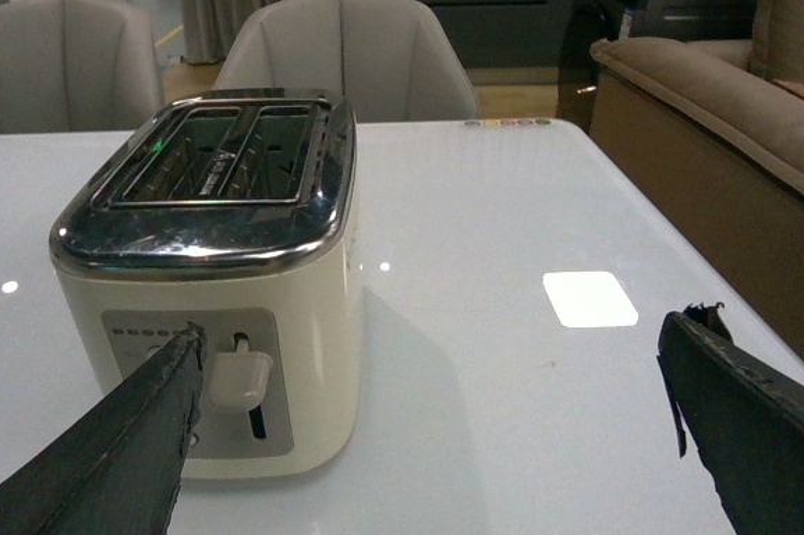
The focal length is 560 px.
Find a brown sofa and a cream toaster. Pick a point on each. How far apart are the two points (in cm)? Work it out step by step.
Brown sofa: at (711, 116), depth: about 118.4 cm
Cream toaster: at (216, 284), depth: about 24.9 cm
Offset across the image: about 84.7 cm
Depth offset = 118.4 - 24.9 = 93.5 cm
Distance = sqrt(offset across the image^2 + depth offset^2) = sqrt(84.7^2 + 93.5^2) = 126.2 cm
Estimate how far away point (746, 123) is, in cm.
109.1
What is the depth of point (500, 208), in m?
0.651
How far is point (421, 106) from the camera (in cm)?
100.8
